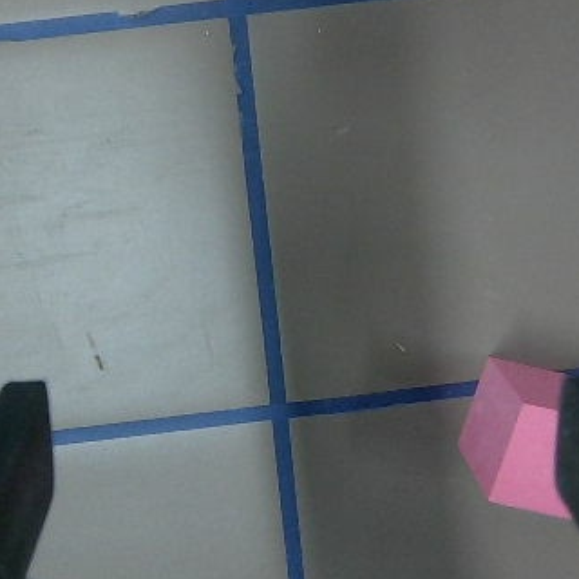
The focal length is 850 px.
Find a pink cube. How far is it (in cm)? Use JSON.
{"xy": [507, 444], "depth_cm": 44.7}
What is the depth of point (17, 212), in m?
0.473
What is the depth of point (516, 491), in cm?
44.9
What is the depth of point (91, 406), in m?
0.499
